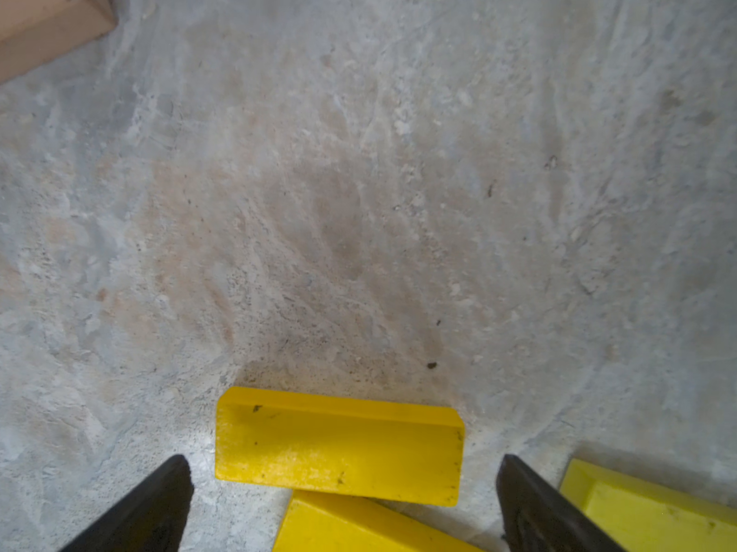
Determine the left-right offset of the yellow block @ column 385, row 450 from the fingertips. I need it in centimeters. right by 1.6
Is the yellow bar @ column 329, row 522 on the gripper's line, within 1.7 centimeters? no
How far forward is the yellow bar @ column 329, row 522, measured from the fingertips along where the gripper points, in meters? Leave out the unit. 0.007
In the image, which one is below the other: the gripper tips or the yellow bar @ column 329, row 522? the yellow bar @ column 329, row 522
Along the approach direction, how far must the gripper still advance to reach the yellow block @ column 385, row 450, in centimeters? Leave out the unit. 1.6
